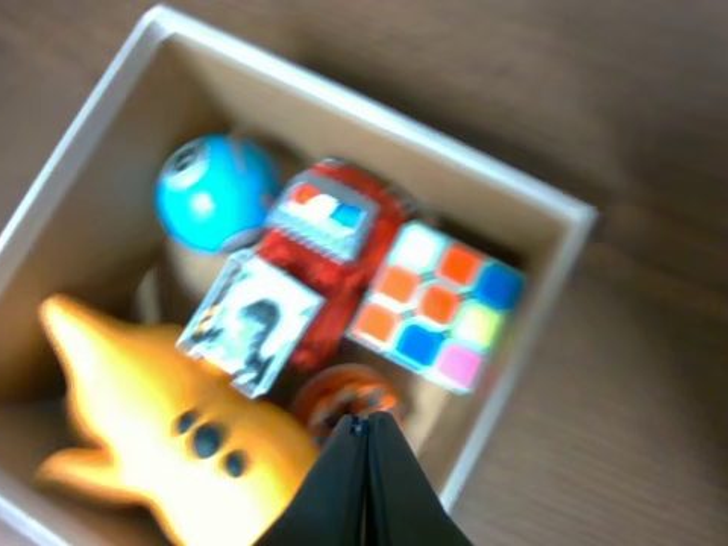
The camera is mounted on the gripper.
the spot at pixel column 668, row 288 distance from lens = 25.8 cm
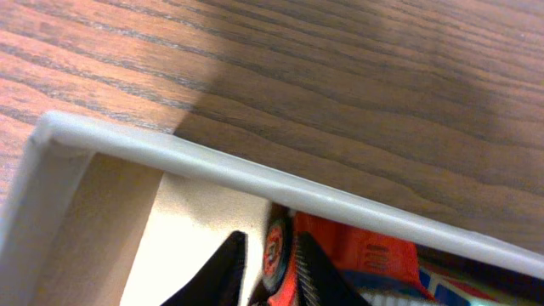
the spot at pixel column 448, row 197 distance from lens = 16.4 cm
